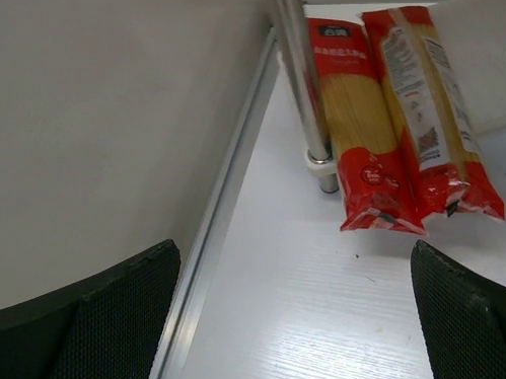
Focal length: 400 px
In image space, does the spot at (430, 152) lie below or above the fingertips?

above

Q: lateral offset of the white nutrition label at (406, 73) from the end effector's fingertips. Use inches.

right 4.1 in

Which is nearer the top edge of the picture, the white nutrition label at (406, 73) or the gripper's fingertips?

the white nutrition label at (406, 73)

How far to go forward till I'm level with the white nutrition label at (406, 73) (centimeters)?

28.5 cm

